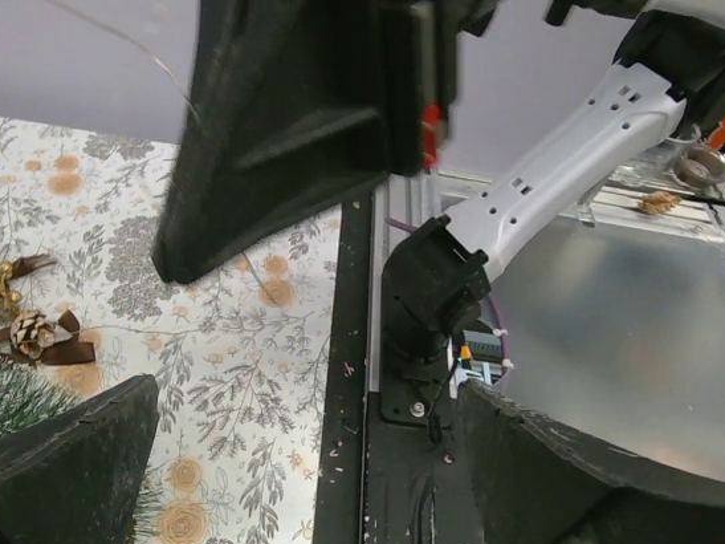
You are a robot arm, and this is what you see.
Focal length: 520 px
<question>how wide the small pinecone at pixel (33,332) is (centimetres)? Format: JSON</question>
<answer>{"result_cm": 3.7}</answer>
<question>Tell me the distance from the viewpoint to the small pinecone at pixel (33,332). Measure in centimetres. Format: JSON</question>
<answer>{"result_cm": 46.9}</answer>
